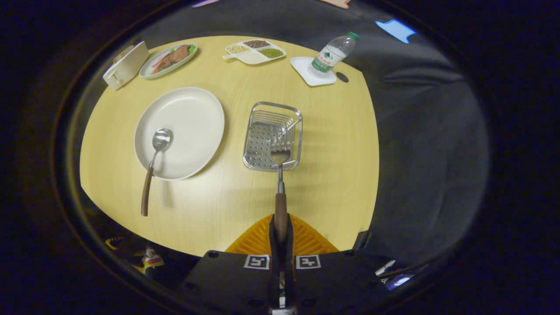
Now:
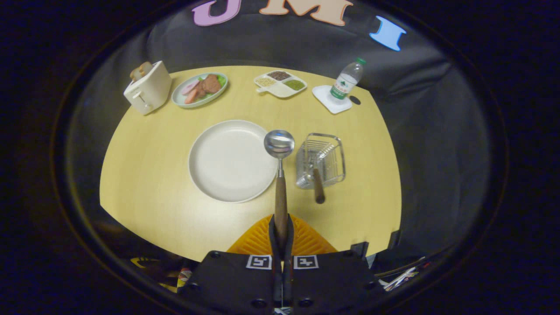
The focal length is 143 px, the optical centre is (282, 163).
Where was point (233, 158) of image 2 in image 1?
[179, 132]
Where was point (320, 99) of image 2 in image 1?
[298, 69]
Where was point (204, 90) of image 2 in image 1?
[170, 60]
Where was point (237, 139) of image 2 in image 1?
[186, 109]
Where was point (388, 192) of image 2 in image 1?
[362, 185]
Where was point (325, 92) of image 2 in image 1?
[306, 63]
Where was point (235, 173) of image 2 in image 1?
[178, 149]
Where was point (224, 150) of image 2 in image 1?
[171, 122]
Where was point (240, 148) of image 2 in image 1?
[187, 120]
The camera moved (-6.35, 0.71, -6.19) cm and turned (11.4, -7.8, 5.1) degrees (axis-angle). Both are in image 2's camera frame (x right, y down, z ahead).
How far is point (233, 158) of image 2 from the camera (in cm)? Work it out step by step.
Match in image 1: (179, 132)
Lens distortion: too large to triangulate
Depth ≈ 32.3 cm
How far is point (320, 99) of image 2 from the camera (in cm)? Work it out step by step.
Match in image 1: (298, 69)
Lens distortion: too large to triangulate
Depth ≈ 44.7 cm
